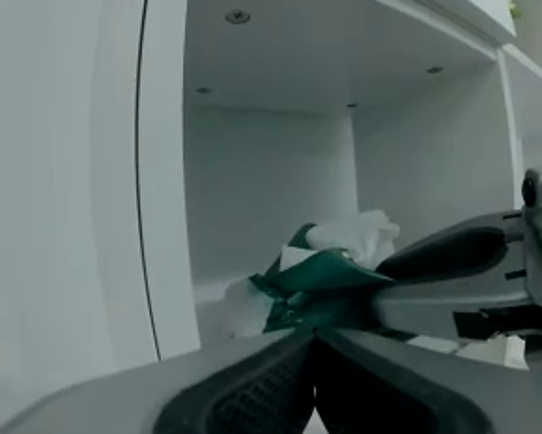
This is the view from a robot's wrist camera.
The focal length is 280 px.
Question: Say which is more distant from the camera: the spot at pixel x=382, y=150 or the point @ x=313, y=272.
Answer: the spot at pixel x=382, y=150

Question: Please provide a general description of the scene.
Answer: The photograph looks into a pale, open compartment of a shelving unit, with screw heads visible on its upper panel. A crumpled green and white item lies inside the compartment. Black and grey gripper parts appear in the foreground and at the right.

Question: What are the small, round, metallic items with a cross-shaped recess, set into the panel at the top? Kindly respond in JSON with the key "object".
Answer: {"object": "screws"}

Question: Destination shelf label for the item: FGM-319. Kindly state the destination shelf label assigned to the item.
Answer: The destination shelf label is FGM-319.

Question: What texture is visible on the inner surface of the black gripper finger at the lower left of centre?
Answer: A fine, grid-like texture

